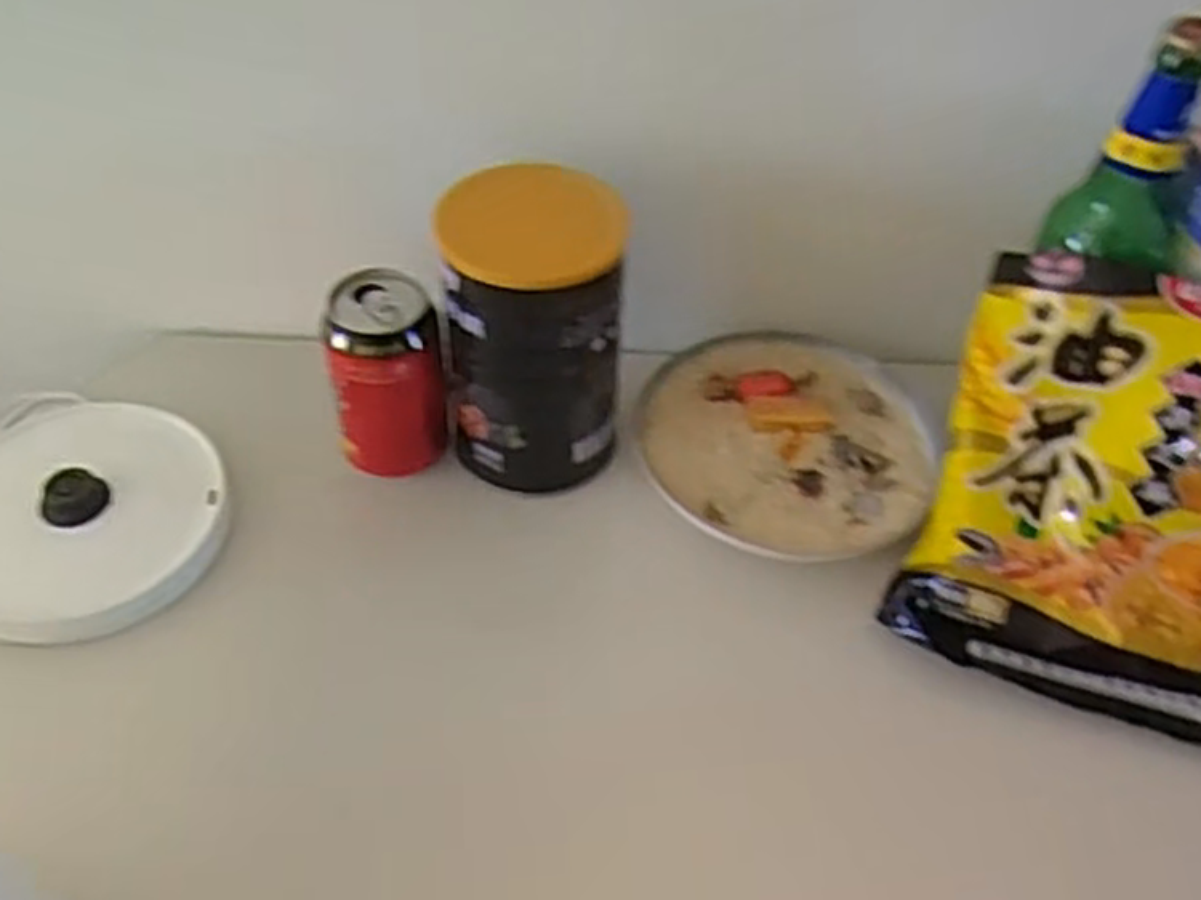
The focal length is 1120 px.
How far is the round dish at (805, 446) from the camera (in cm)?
65.7
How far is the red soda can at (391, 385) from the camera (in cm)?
62.7
